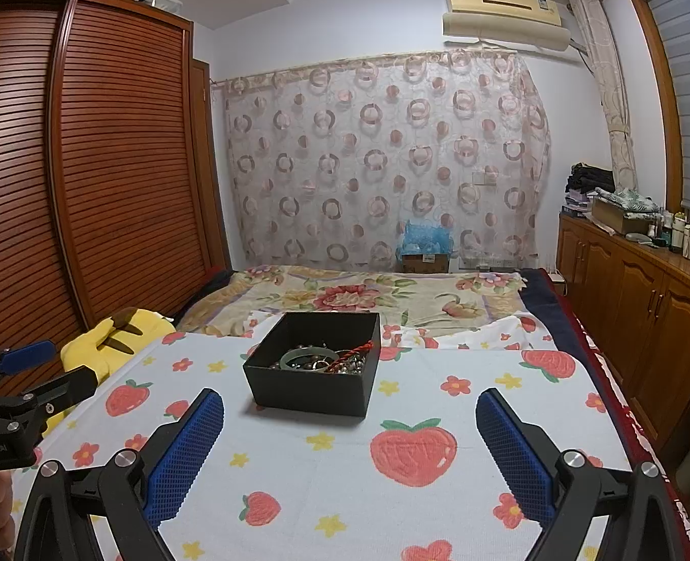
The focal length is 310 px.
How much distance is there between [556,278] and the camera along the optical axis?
1.846 m

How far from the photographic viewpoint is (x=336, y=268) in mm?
2332

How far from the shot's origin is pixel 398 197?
2074mm

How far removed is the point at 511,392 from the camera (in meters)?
0.298

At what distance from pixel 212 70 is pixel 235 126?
0.615 meters

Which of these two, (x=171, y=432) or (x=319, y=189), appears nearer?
(x=171, y=432)

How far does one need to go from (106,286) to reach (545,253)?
8.215 ft

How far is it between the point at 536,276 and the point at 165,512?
1537mm

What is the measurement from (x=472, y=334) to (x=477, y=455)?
0.685m

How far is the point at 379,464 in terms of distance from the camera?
240 mm

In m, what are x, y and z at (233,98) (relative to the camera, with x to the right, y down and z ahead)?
(-0.857, -1.423, 2.026)

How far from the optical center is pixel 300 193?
2.195 meters

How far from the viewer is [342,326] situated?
0.403 metres

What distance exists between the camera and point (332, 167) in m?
2.083

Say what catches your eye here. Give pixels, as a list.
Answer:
- slatted wardrobe (72, 191)

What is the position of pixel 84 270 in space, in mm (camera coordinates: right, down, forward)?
(-819, -52, 729)

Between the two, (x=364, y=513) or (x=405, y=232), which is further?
(x=405, y=232)
